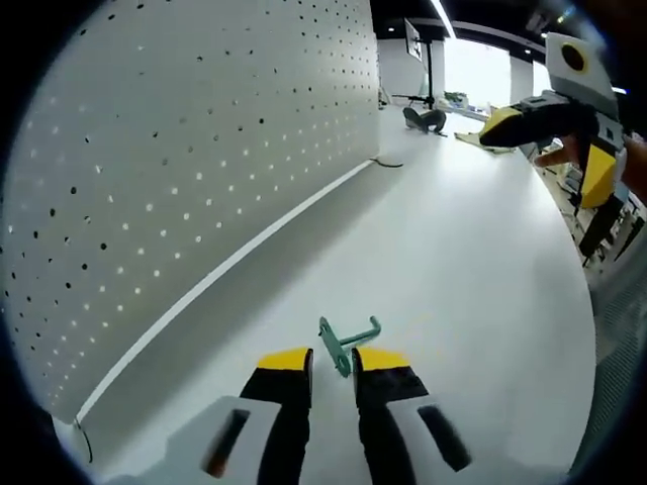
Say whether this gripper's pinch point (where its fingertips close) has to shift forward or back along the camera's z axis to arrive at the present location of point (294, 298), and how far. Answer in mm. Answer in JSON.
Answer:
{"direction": "forward", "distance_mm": 51}

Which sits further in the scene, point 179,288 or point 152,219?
point 179,288

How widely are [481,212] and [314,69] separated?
291 millimetres

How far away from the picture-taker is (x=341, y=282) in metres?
0.184

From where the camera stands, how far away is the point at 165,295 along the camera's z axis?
0.153m

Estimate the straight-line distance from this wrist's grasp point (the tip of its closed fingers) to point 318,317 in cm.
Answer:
3.7

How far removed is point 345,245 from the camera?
0.219 meters

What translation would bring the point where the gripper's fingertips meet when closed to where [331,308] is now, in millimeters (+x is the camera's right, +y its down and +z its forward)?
(4, -2, 41)

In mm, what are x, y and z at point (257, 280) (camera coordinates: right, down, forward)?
(-68, 31, 193)

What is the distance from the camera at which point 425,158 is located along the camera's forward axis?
0.406m

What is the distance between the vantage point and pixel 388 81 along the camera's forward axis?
3409 mm

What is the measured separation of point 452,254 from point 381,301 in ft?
0.317

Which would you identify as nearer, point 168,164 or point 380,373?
point 380,373

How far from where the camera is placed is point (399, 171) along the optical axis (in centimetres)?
35.2

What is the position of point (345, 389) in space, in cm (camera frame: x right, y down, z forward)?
(1.0, 9.2, 11.7)

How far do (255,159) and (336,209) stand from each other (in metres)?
0.122

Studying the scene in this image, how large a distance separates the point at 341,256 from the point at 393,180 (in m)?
0.191

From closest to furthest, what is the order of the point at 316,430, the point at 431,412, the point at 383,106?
the point at 431,412 → the point at 316,430 → the point at 383,106

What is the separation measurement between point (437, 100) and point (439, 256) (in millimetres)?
3444

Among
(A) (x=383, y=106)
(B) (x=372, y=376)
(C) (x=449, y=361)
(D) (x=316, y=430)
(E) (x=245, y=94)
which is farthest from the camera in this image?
(A) (x=383, y=106)

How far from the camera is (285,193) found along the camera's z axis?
243mm

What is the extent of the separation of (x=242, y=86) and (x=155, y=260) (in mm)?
170

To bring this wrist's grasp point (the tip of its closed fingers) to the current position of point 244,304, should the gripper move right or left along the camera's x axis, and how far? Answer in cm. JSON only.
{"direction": "left", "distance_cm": 7.2}

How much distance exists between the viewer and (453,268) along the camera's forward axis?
181mm

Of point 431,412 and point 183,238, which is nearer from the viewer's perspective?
point 431,412

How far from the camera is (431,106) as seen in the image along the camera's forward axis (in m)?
1.502

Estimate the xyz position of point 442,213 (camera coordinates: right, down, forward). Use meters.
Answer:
(0.146, -0.044, 0.247)
